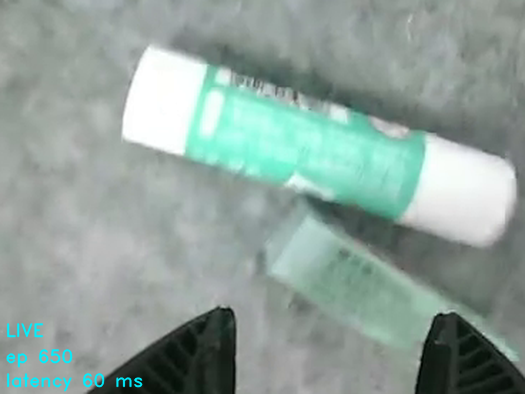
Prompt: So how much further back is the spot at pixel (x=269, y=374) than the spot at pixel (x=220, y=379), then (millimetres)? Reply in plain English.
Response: Subtracting the depth of the spot at pixel (x=220, y=379) from that of the spot at pixel (x=269, y=374) gives 42mm.

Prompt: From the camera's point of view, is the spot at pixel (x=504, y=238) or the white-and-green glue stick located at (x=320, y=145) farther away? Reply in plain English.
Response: In terms of distance to the camera, between the white-and-green glue stick located at (x=320, y=145) and the spot at pixel (x=504, y=238) the larger belongs to the spot at pixel (x=504, y=238).

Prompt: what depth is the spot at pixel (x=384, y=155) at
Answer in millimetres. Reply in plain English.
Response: From where the picture was taken, the spot at pixel (x=384, y=155) is about 125mm away.

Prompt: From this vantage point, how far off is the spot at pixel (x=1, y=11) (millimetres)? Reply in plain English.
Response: Looking through the camera, the spot at pixel (x=1, y=11) is about 141mm away.

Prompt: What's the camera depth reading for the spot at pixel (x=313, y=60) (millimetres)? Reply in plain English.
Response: The depth of the spot at pixel (x=313, y=60) is 145mm.

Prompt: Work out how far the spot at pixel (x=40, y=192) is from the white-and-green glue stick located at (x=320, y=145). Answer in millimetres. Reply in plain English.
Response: The distance separating the spot at pixel (x=40, y=192) and the white-and-green glue stick located at (x=320, y=145) is roughly 67mm.

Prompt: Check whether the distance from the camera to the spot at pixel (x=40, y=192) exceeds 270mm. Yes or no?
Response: No.

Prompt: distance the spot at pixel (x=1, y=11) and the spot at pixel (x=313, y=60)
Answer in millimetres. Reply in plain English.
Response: From the spot at pixel (x=1, y=11) to the spot at pixel (x=313, y=60) it is 67mm.

